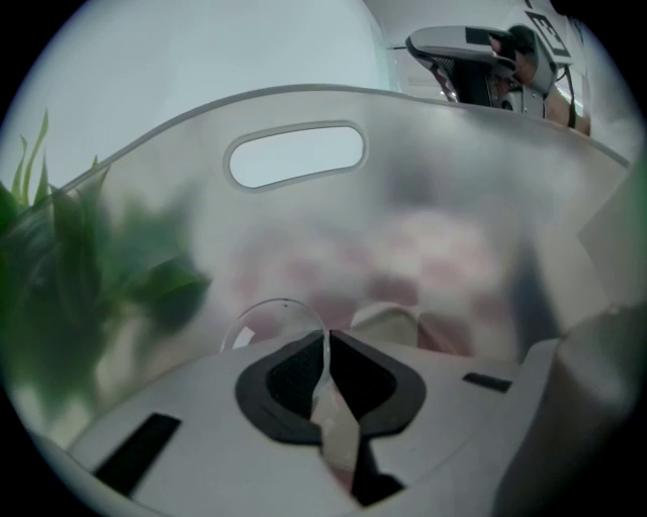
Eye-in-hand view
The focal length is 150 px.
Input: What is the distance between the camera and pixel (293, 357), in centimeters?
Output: 6.9 centimeters.
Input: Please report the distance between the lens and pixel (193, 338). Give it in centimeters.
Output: 10.6 centimeters.
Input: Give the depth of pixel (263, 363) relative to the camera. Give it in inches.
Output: 2.4 inches.
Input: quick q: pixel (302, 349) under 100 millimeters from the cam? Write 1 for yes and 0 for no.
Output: 1
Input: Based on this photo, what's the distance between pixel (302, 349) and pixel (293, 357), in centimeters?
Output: 0.9 centimeters.
